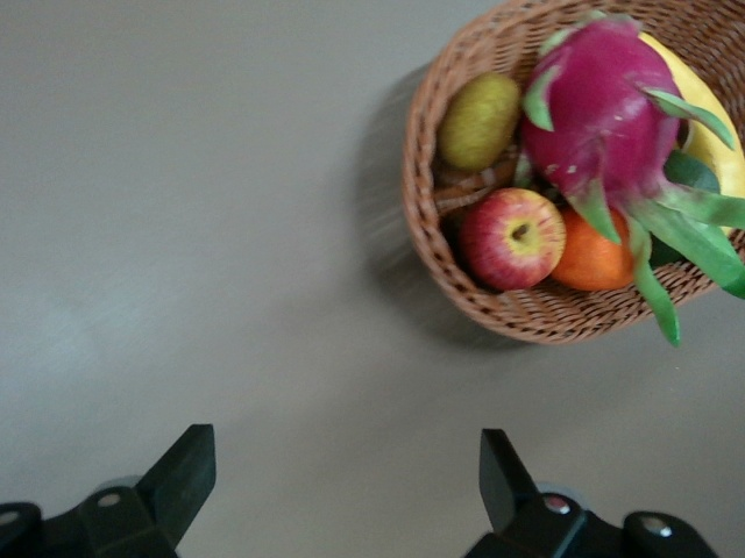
* **fingertip approach distance the basket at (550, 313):** 0.166 meters
* **side shift to align with the banana:** right by 0.290 meters
* **Camera frame vertical offset sign from the gripper axis for the apple:** up
* **forward TCP travel left to the banana:** 0.207 meters
* **the dragon fruit camera depth:** 0.274 meters
